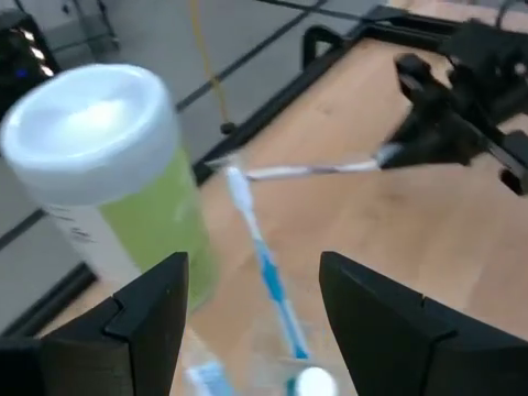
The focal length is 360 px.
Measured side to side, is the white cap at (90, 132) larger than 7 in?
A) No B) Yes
A
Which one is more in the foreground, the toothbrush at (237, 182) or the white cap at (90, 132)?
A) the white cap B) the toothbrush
A
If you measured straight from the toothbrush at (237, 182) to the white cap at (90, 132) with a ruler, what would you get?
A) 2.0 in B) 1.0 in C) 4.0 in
C
